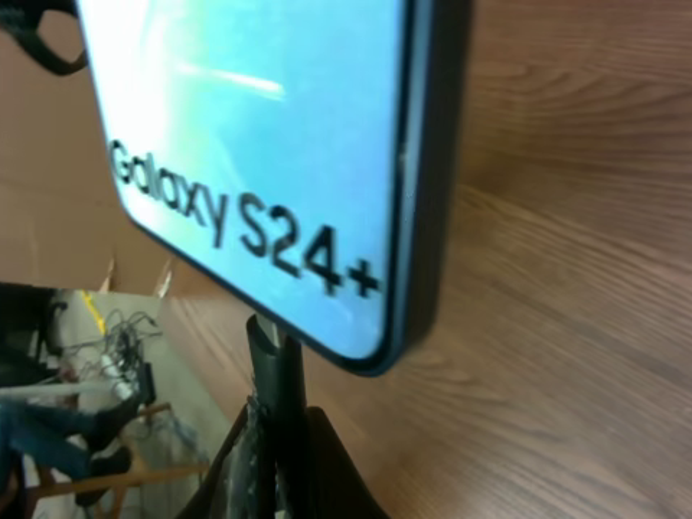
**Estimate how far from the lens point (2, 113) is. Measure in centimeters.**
56.1cm

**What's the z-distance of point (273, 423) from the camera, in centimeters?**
8.3cm

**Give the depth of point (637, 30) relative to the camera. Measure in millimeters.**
403mm

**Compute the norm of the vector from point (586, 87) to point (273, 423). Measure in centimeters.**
44.0cm

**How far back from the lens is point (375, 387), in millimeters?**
519mm

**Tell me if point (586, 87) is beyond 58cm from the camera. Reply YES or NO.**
NO

